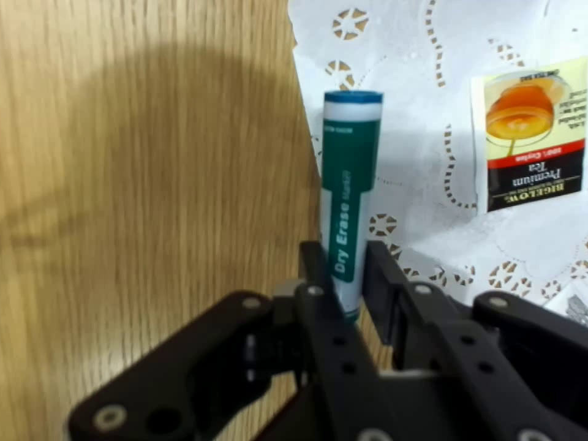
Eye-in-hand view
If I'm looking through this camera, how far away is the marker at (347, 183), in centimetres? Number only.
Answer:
14.1
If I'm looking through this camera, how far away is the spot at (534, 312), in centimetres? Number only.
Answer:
12.1
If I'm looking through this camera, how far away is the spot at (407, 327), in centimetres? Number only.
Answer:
12.2
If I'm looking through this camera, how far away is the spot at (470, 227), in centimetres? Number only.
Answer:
20.9
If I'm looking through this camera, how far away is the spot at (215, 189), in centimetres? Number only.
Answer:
18.8
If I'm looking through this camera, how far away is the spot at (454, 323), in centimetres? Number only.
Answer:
10.7
